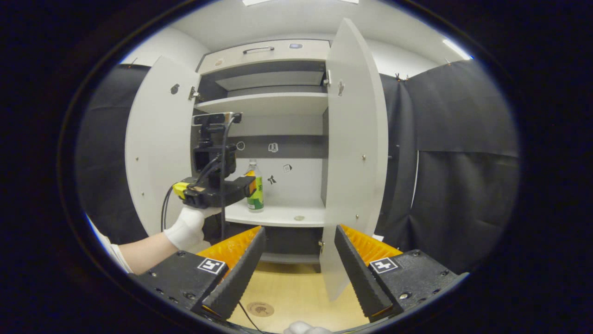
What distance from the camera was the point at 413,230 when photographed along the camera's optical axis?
0.818 meters

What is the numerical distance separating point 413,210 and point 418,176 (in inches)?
12.17

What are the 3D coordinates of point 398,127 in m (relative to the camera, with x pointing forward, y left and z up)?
(0.853, -0.738, 0.355)

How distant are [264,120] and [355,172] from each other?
1.866 feet

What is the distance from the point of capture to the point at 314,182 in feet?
2.333

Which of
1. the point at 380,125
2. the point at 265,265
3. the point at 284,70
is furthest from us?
the point at 265,265

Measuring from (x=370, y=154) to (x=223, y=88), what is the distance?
0.721m

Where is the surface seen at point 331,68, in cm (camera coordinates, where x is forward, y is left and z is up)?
(31.3, -9.7, 32.3)

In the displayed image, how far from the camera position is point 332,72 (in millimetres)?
314

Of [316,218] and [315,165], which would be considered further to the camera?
[315,165]

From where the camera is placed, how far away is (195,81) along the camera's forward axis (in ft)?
1.109

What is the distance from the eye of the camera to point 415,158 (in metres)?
0.848

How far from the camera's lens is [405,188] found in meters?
0.894

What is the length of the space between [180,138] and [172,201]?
0.225 meters

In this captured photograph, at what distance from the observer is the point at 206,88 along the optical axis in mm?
419

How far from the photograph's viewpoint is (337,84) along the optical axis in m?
0.288

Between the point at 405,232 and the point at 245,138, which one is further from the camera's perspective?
the point at 405,232

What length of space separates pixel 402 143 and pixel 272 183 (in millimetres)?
946

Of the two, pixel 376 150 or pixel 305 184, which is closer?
pixel 376 150

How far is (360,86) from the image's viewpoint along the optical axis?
17.9 centimetres

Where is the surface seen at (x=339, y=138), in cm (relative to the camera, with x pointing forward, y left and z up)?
(32.3, -9.7, 8.3)

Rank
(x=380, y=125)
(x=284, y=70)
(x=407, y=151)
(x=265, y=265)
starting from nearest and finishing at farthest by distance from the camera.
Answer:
(x=380, y=125)
(x=284, y=70)
(x=265, y=265)
(x=407, y=151)

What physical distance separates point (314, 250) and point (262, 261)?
0.242 m
